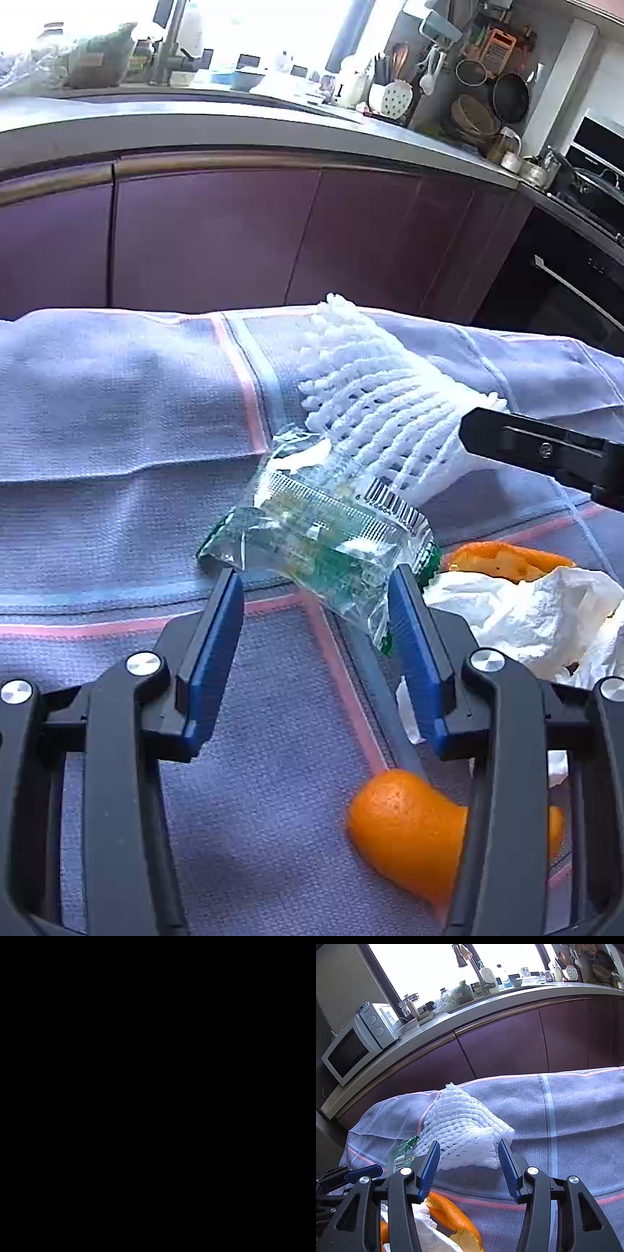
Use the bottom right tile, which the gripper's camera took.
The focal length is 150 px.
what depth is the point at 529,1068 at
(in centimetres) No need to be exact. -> 59 cm
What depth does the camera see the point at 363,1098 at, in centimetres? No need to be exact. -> 50 cm
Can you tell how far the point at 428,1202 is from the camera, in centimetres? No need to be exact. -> 11 cm
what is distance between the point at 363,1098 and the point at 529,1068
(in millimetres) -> 728 mm
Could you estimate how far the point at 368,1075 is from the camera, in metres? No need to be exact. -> 0.45 m
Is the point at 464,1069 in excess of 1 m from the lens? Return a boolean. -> false
